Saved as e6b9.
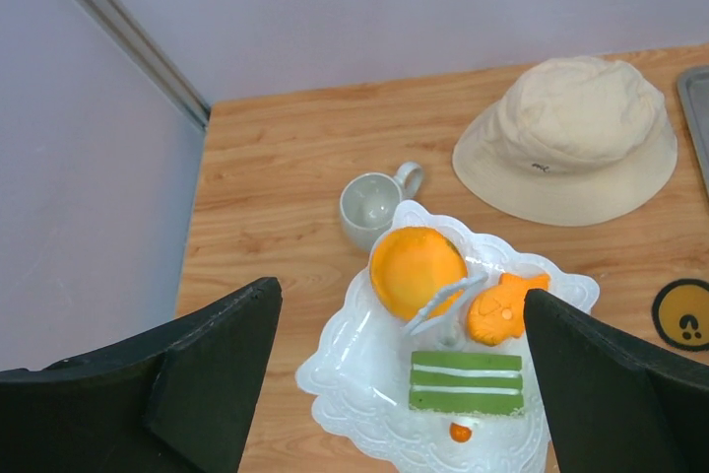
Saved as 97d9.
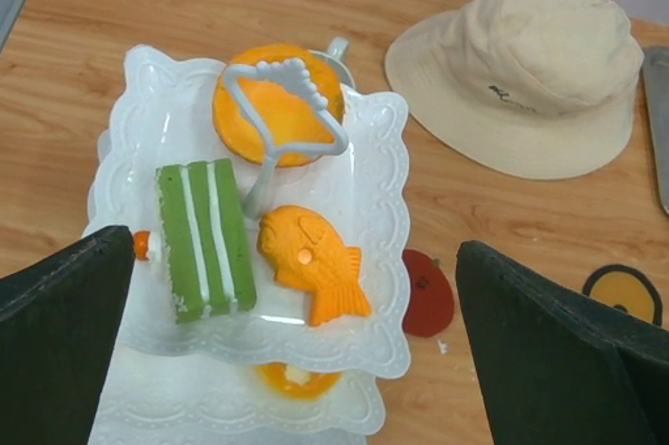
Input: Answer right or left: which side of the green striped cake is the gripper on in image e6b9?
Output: left
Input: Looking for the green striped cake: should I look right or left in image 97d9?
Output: left
